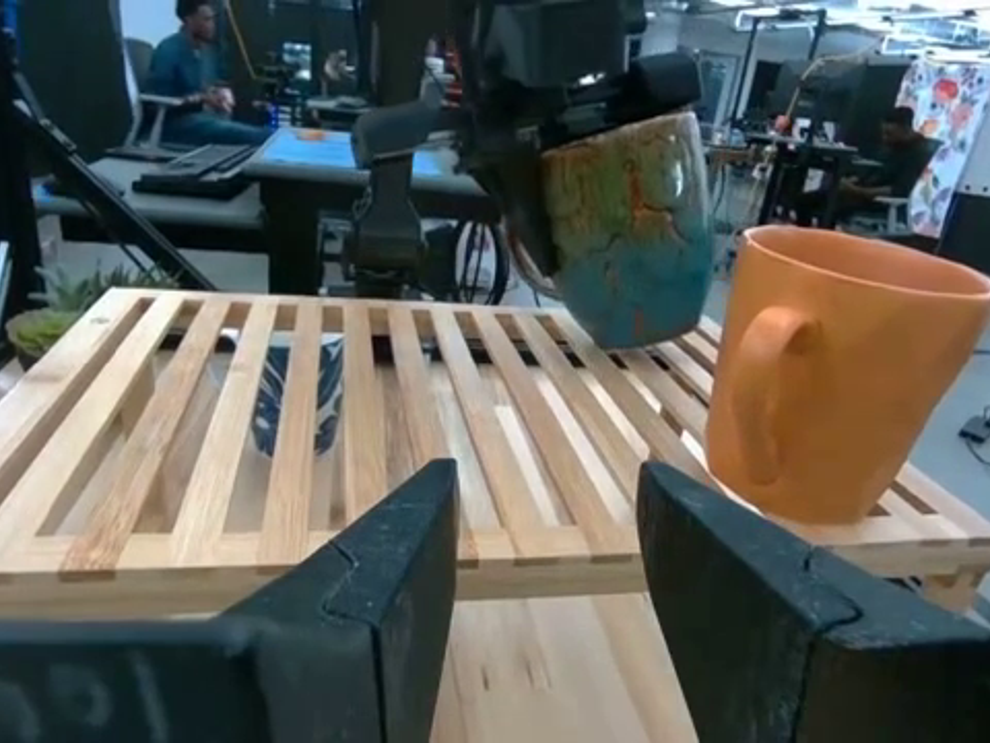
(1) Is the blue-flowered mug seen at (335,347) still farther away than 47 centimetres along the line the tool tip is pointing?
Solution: No
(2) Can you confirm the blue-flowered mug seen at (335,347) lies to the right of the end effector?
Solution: No
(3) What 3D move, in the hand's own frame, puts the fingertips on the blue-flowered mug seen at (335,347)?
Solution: Left 9.8 centimetres / down 6.4 centimetres / forward 27.2 centimetres
